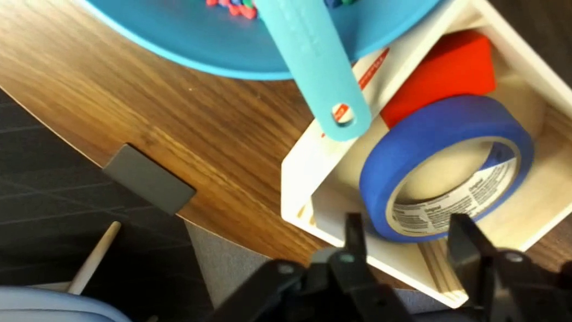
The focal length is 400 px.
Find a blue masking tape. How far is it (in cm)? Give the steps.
Pixel: (464, 118)
Edges: (366, 205), (522, 127)
Size in the image = sqrt((522 - 366)^2 + (205 - 127)^2) = 174 px
Physical size ≈ 8.2 cm
Depth = focal length * physical size / size in the image = 400 * 8.2 / 174 = 18.9 cm
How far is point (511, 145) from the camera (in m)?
0.196
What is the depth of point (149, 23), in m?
0.156
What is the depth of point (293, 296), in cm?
11.2
